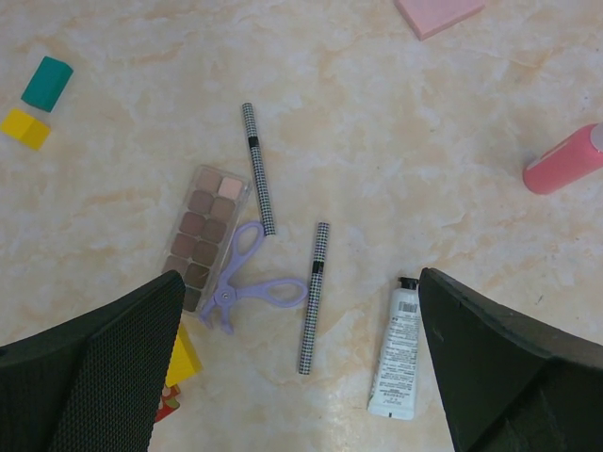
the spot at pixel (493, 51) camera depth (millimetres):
398
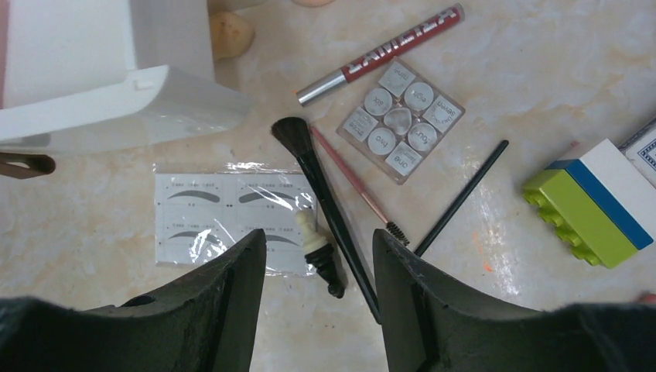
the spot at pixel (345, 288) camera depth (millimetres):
269
